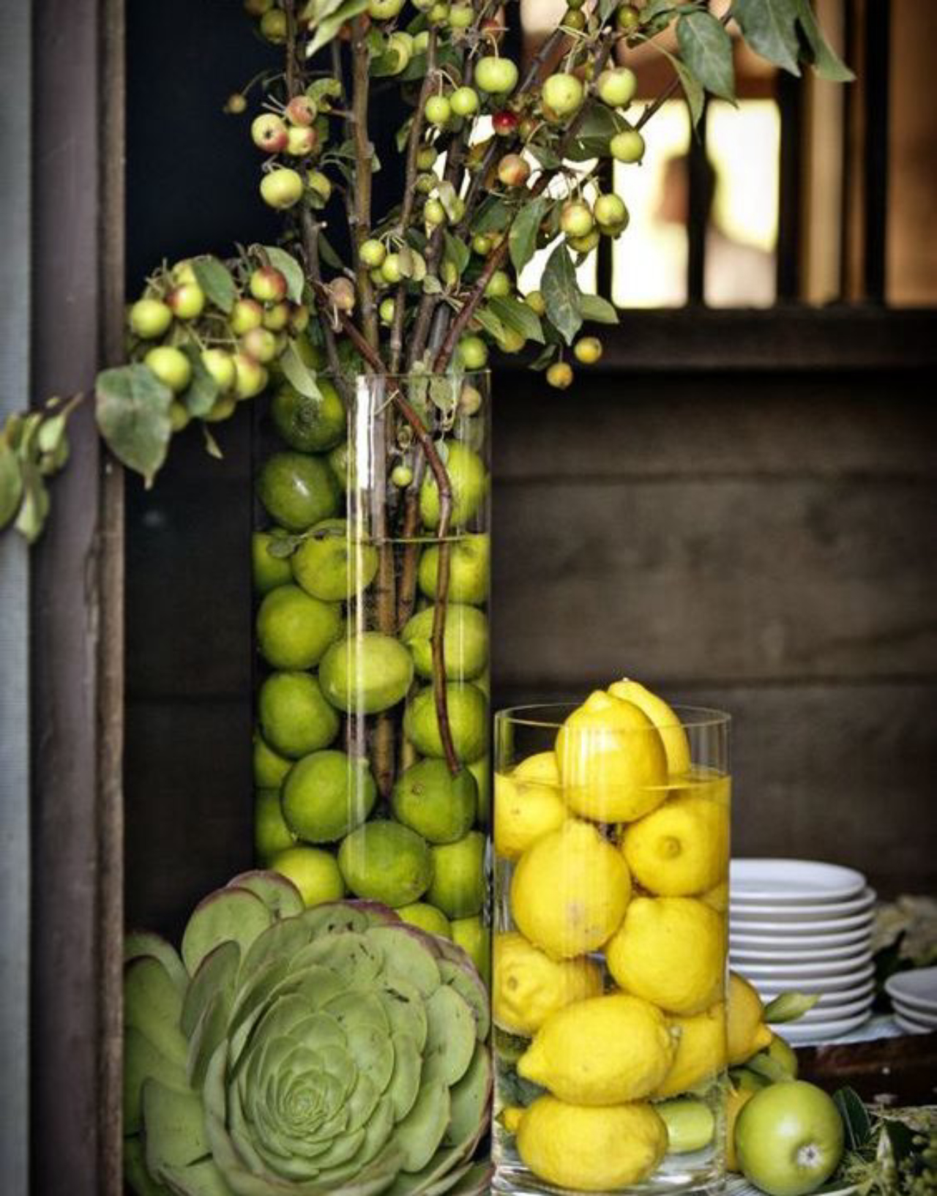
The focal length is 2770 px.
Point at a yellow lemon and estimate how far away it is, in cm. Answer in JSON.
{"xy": [601, 1052], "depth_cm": 160.3}
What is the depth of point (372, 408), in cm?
165.9
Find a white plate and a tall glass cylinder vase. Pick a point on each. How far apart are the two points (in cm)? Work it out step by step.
White plate: at (799, 940), depth ≈ 207.6 cm
Tall glass cylinder vase: at (373, 646), depth ≈ 166.8 cm
Difference across the image ≈ 38.2 cm
Depth difference = 207.6 - 166.8 = 40.8 cm
Distance = √(difference across the image² + depth difference²) = √(38.2² + 40.8²) = 55.9 cm
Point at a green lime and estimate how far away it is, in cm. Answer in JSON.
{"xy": [328, 795], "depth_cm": 167.0}
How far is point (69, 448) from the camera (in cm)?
146.2
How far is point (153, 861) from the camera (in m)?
1.723
